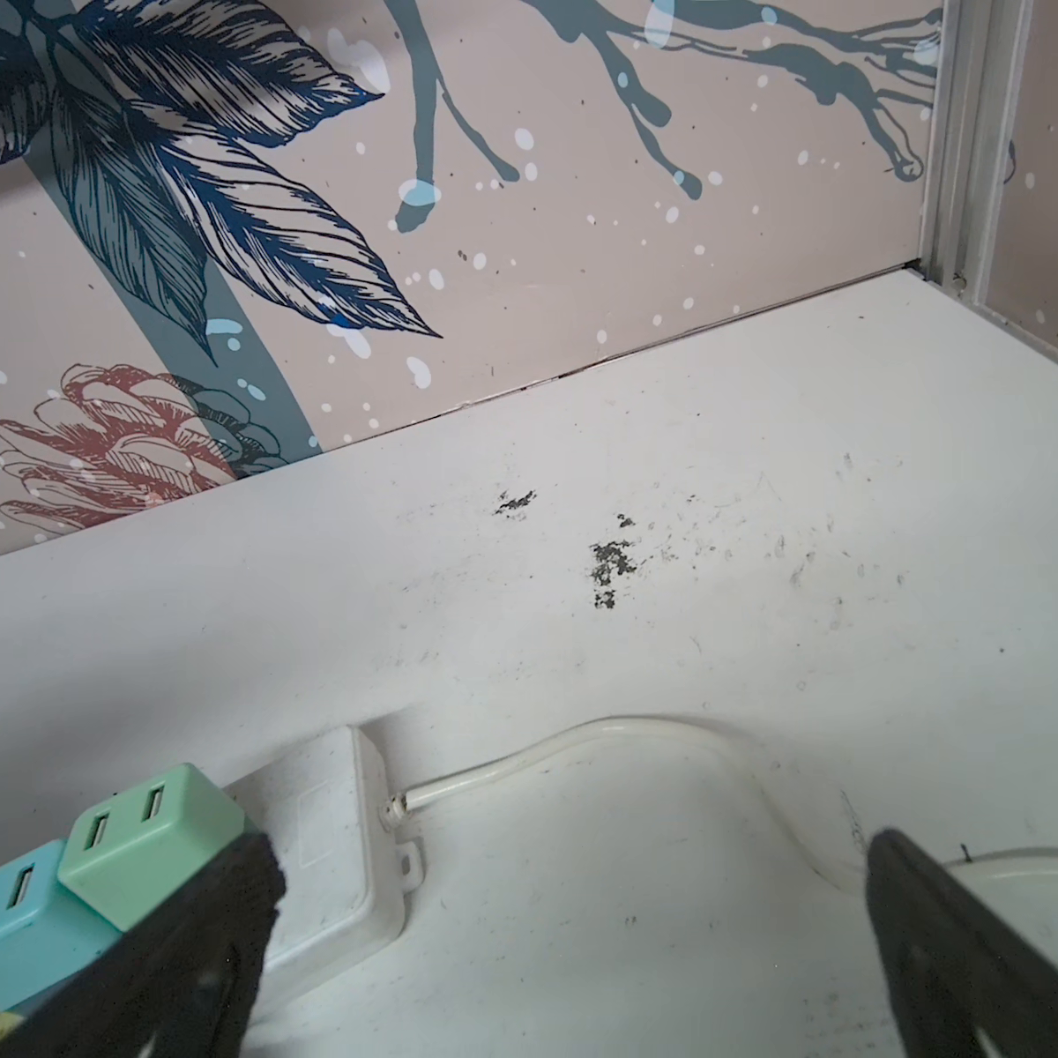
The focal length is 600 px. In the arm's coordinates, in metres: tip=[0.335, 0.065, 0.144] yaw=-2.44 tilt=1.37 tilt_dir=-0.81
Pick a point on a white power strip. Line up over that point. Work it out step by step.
White power strip: at (316, 795)
Where the gripper would land: below the image
Gap right in the image: about -0.130 m
Gap up in the image: about 0.080 m
Image right, in the arm's axes = (cos(yaw), sin(yaw)) = (cos(-2.44), sin(-2.44)) = (-0.764, -0.645)
Image up, in the arm's axes = (-sin(yaw), cos(yaw)) = (0.645, -0.764)
Move = gap right * image right + gap up * image up = -0.130 * (-0.764, -0.645) + 0.080 * (0.645, -0.764) = (0.151, 0.023) m
Target = tip + move = (0.335, 0.065) + (0.151, 0.023) = (0.486, 0.088) m
Length of the move = sqrt(0.151^2 + 0.023^2) = 0.153 m
Already lined up (within 0.02 m)? 0.153 >= 0.02, so no
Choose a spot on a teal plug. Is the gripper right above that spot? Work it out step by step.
Teal plug: at (17, 935)
Where the gripper would land: below the image
Gap right in the image: about -0.189 m
Gap up in the image: about 0.026 m
Image right, in the arm's axes = (cos(yaw), sin(yaw)) = (cos(-2.44), sin(-2.44)) = (-0.764, -0.645)
Image up, in the arm's axes = (-sin(yaw), cos(yaw)) = (0.645, -0.764)
Move = gap right * image right + gap up * image up = -0.189 * (-0.764, -0.645) + 0.026 * (0.645, -0.764) = (0.161, 0.102) m
Target = tip + move = (0.335, 0.065) + (0.161, 0.102) = (0.496, 0.167) m
Length of the move = sqrt(0.161^2 + 0.102^2) = 0.191 m
Lined up (within 0.02 m)? 0.191 >= 0.02, so no
